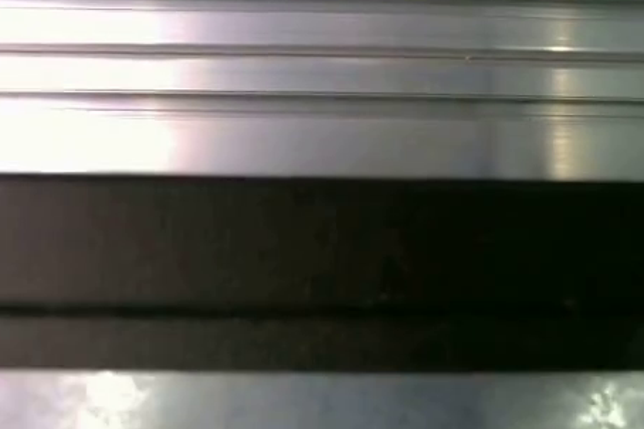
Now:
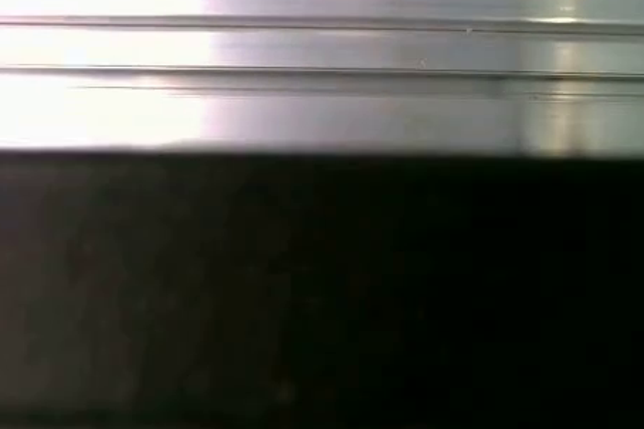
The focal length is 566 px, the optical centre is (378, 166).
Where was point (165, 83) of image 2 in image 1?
[182, 109]
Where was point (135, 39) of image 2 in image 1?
[154, 69]
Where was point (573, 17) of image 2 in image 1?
[566, 46]
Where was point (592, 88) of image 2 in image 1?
[582, 110]
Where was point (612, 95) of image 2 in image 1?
[601, 118]
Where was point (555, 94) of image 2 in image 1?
[545, 116]
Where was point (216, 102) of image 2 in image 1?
[229, 127]
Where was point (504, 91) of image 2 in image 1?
[499, 115]
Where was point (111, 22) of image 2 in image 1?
[132, 53]
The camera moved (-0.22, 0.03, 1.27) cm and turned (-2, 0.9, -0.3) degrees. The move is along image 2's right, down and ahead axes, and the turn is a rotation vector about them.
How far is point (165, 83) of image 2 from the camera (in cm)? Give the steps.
Same point in image 1: (182, 109)
Lens distortion: small
With the camera's turn undone = (182, 109) rotated by (2, -0.9, 0.3) degrees = (171, 88)
Disparity in x = 171 - 165 = 6 px, too small to triangulate
Depth ≈ 19.7 cm
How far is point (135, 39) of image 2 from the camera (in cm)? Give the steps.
Same point in image 1: (154, 69)
Lens distortion: small
With the camera's turn undone = (154, 69) rotated by (2, -0.9, 0.3) degrees = (143, 47)
Disparity in x = 143 - 135 = 8 px, too small to triangulate
Depth ≈ 19.6 cm
